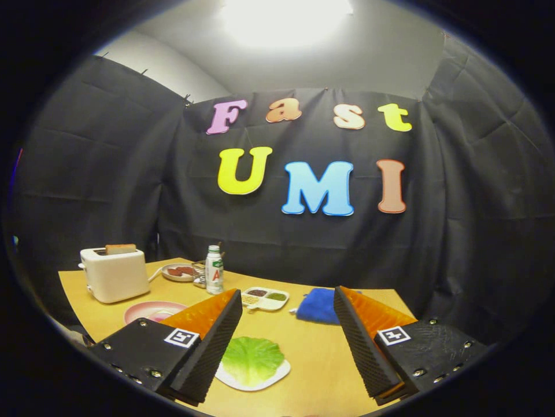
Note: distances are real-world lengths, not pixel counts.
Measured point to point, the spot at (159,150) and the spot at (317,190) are 883 mm apart.
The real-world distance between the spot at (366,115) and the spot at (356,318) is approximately 780 mm.
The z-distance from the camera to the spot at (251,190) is 726 mm.
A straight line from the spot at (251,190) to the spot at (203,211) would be 261 mm long.
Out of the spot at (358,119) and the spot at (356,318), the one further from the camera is the spot at (358,119).
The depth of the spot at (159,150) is 840 mm.
